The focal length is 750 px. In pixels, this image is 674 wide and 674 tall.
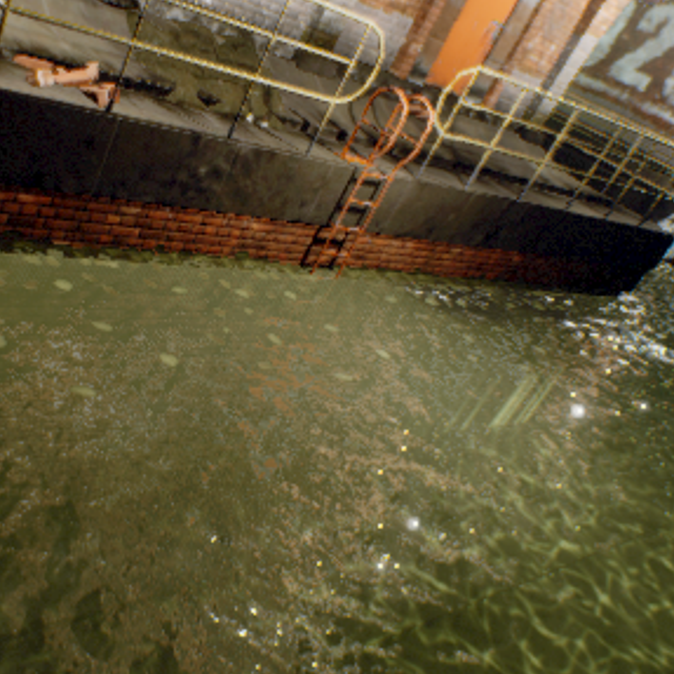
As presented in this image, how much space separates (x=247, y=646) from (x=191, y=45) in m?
6.61

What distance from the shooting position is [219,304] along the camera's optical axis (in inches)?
304

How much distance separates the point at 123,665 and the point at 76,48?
19.8 feet

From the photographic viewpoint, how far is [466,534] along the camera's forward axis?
12619mm

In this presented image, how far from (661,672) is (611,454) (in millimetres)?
6214

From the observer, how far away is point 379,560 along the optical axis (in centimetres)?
1096

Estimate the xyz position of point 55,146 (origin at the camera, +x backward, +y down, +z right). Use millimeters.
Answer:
(-5297, -1440, -2130)

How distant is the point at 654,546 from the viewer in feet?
52.4

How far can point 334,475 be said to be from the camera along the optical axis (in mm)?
11240

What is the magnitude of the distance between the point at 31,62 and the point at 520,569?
10591 millimetres

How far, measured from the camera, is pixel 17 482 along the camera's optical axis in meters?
7.43

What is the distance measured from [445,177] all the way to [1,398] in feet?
19.1

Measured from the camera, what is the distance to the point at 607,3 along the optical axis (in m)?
12.3

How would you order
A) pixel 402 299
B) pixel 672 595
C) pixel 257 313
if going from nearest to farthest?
pixel 257 313, pixel 402 299, pixel 672 595

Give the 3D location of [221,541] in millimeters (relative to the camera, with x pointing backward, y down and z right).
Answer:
(-9283, 2481, -1473)

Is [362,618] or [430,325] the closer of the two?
[362,618]

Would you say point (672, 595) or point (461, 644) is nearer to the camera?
point (461, 644)

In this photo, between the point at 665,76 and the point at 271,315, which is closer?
the point at 271,315

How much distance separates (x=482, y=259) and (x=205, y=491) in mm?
4809

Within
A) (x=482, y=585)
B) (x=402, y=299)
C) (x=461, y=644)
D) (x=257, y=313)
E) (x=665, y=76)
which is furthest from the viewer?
(x=665, y=76)

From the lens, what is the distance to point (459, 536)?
12467 millimetres

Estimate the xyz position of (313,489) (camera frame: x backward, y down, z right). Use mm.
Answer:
(-10819, 2108, -420)

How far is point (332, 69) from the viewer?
9394 millimetres
